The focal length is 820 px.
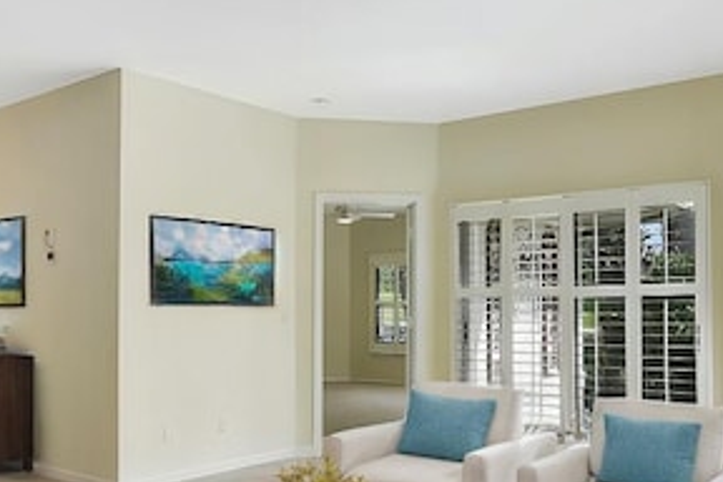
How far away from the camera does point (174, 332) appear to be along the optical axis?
5.86 meters

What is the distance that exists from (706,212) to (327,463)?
404 centimetres

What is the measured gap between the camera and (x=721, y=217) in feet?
19.2

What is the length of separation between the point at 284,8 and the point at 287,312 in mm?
2889

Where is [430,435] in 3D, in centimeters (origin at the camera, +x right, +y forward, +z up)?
(37, 447, -106)

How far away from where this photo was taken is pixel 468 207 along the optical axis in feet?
22.8

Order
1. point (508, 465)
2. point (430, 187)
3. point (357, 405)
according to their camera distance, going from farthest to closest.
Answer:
point (357, 405) → point (430, 187) → point (508, 465)

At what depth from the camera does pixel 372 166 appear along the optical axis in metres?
7.10

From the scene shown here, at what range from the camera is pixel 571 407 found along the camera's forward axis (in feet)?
20.6

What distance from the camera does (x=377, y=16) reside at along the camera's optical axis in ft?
15.4

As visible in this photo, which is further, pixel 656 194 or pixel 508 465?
pixel 656 194

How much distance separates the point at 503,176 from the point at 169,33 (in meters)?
3.08

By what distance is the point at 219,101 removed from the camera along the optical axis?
6330mm

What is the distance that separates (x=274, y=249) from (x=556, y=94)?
247cm

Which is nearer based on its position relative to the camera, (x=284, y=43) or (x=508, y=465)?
(x=508, y=465)

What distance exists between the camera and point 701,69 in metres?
5.81

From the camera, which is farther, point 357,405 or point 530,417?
point 357,405

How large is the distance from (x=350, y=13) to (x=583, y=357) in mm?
3211

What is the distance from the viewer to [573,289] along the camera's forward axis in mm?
6377

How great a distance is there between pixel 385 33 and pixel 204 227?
2.06 meters

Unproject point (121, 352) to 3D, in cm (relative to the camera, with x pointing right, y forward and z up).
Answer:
(-163, 545, -76)

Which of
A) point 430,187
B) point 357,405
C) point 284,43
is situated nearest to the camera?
point 284,43

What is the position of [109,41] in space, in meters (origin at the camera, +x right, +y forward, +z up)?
(-1.56, 5.01, 1.22)
